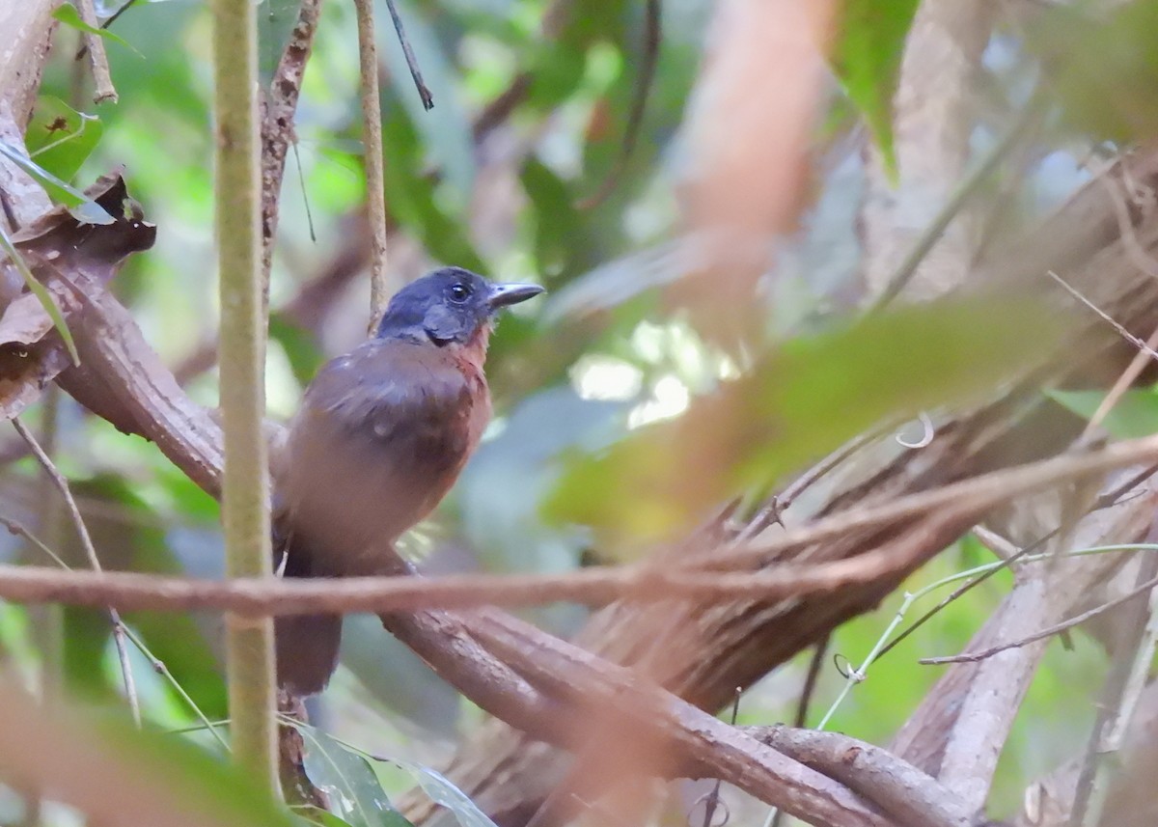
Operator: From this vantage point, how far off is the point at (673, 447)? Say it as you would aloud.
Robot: twenty-six centimetres
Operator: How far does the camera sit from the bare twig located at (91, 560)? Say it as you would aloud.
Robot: forty-six centimetres
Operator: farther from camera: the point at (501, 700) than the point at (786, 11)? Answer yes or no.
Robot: yes
